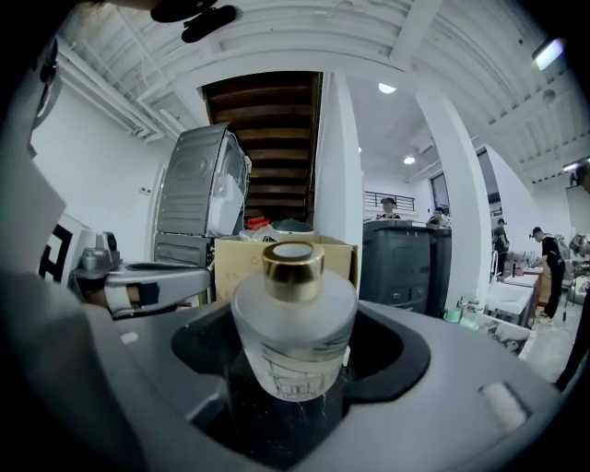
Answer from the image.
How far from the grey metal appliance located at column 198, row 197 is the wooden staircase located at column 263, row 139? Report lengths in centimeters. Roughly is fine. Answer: The distance separating the wooden staircase located at column 263, row 139 and the grey metal appliance located at column 198, row 197 is roughly 120 centimeters.
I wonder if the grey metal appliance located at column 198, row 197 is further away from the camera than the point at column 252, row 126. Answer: Nope.
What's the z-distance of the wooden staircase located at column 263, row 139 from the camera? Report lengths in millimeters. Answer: From the viewpoint of this photo, the wooden staircase located at column 263, row 139 is 1495 millimeters away.
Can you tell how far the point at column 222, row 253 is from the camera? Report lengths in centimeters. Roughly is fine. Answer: The point at column 222, row 253 appears at a camera distance of 47 centimeters.
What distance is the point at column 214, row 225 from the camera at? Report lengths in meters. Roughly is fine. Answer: The depth of the point at column 214, row 225 is 0.79 meters.
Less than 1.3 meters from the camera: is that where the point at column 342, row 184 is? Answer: Yep.
